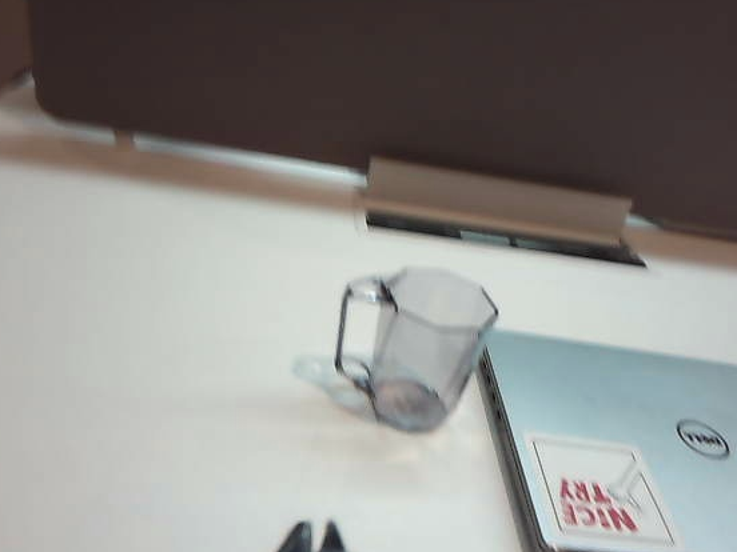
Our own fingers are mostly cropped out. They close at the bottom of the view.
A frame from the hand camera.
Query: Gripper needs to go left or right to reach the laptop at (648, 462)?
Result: right
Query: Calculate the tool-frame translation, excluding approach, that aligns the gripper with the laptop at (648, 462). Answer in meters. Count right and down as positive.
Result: [0.206, 0.239]
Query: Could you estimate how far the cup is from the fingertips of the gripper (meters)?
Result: 0.313
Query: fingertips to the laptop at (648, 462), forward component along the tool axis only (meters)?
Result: 0.271
